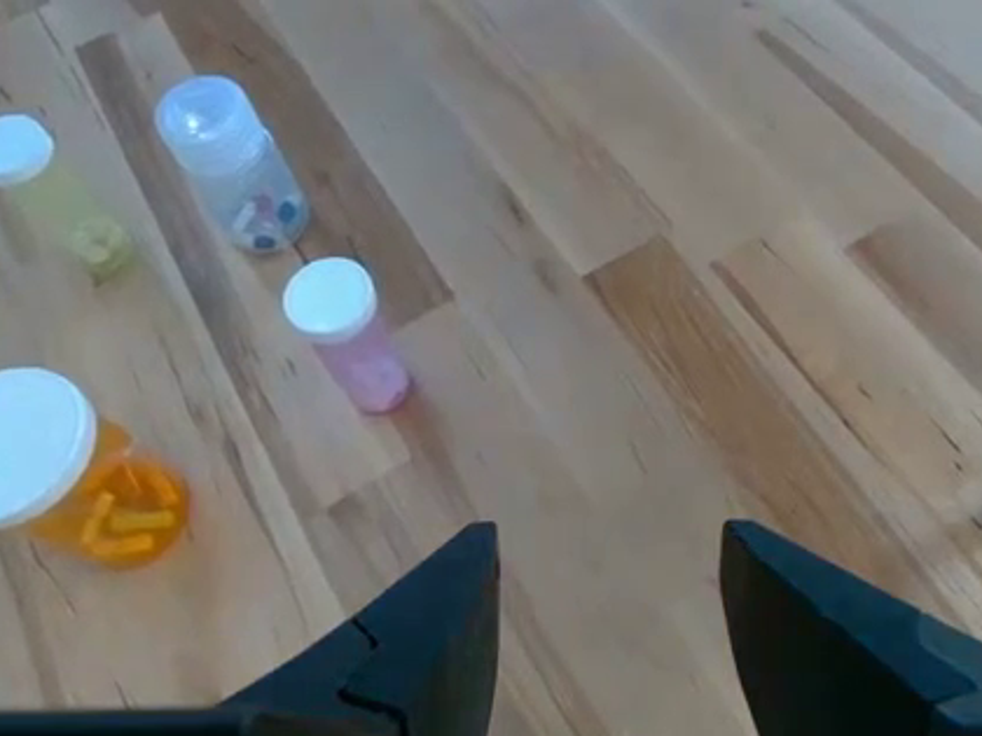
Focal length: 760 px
Which side edge of the image is the orange bottle at (45,477) not close to, right or left? -> right
Suppose wrapping paper unrolled sideways across the frame reached the small pink bottle at (349,335) first and the orange bottle at (45,477) second. Which edge, right or left, did it start at? -> right
